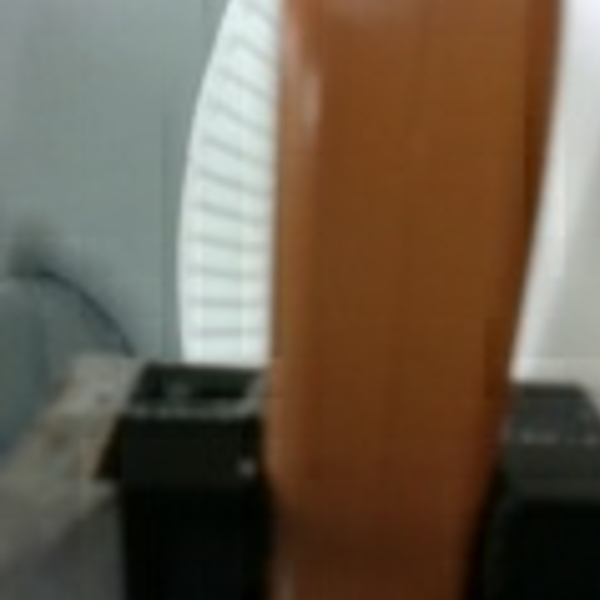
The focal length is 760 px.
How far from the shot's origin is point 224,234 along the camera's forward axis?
0.689 feet

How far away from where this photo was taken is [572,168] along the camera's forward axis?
0.158 m

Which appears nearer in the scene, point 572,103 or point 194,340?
point 572,103

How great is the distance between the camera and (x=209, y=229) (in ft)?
0.696

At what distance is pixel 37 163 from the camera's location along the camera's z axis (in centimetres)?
32.5

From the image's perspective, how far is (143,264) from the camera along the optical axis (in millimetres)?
278

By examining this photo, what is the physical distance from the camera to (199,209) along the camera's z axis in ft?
0.698

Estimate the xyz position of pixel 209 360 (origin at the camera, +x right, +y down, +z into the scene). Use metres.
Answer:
(-0.026, 0.017, 0.217)

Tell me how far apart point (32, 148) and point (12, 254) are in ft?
0.163

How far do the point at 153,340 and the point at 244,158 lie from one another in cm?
9.7

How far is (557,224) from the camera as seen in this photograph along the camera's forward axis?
161mm

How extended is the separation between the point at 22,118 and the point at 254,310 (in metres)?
0.178

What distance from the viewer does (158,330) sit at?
0.273m

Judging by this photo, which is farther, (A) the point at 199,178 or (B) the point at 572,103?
(A) the point at 199,178

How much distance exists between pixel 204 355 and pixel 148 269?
0.069m

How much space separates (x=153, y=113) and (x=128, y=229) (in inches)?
1.71

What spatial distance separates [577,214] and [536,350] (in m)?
0.030

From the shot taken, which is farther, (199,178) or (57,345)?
(57,345)

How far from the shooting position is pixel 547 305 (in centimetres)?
16.3

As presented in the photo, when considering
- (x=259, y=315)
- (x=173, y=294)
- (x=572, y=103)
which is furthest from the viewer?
(x=173, y=294)

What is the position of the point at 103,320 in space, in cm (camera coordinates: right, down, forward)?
(-7.5, 0.8, 29.6)

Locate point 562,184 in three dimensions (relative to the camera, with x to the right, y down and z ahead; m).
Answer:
(0.055, -0.024, 0.160)

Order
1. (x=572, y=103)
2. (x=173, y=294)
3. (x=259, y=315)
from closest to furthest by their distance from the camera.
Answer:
(x=572, y=103)
(x=259, y=315)
(x=173, y=294)
